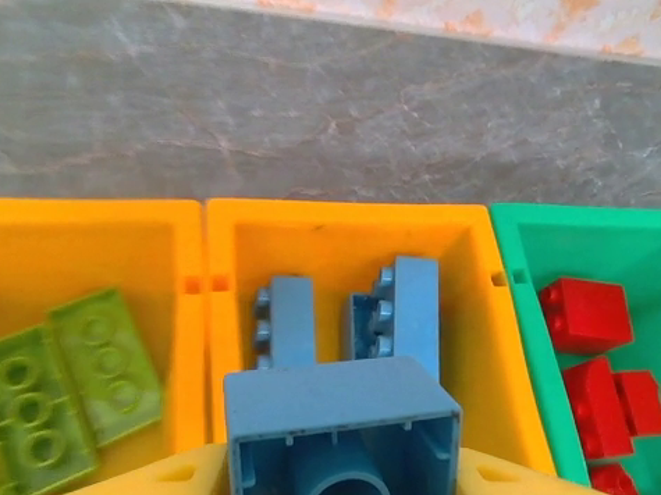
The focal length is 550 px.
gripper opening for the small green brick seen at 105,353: 3.0 centimetres
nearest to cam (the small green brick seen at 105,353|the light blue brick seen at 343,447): the light blue brick
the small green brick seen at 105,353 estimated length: 6.2 centimetres
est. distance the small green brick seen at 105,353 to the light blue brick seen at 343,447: 18.3 centimetres
